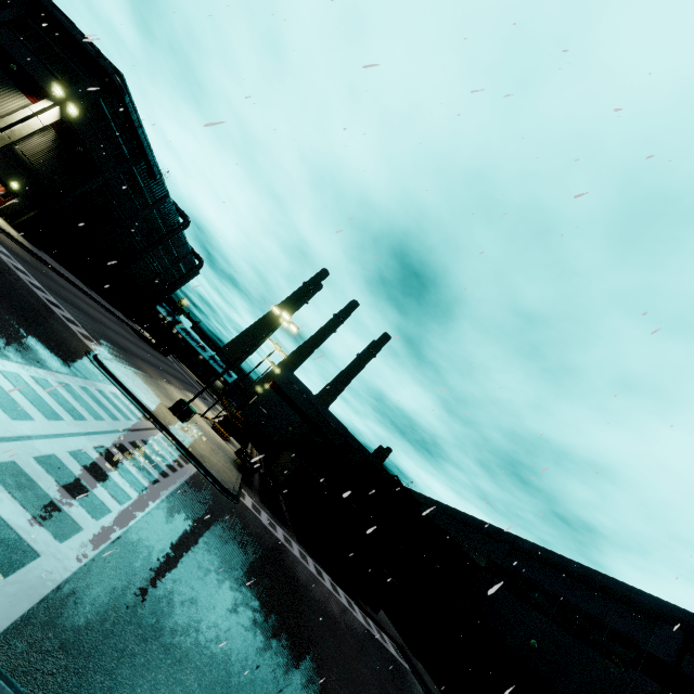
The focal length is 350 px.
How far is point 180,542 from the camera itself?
958 centimetres

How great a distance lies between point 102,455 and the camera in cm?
992

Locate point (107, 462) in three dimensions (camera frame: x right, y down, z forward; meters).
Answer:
(-6.80, 3.29, 9.88)

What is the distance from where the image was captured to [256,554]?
14266 millimetres

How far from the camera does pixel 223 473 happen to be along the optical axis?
2062cm

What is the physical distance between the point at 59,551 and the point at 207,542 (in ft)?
20.0

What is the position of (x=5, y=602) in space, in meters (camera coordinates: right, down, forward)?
(-4.29, 3.21, 4.37)

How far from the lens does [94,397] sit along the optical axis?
44.2 ft

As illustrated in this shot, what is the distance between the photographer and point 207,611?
7961 mm

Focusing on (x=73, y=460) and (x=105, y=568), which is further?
(x=73, y=460)

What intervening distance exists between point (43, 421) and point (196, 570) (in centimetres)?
546

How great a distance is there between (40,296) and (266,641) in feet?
70.7

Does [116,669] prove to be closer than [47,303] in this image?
Yes

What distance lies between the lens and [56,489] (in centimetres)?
701

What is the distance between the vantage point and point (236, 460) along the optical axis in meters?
29.9

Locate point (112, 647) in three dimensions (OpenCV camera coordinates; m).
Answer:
(-3.45, 4.43, 5.11)

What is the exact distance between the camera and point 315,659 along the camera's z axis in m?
10.7

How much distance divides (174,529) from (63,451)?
3627 mm

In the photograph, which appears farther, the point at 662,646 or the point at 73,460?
the point at 662,646

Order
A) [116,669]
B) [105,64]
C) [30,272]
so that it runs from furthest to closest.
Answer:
1. [105,64]
2. [30,272]
3. [116,669]

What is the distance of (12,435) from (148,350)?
44.1 meters

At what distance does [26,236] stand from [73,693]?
4355 cm

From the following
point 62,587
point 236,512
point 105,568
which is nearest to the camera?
point 62,587
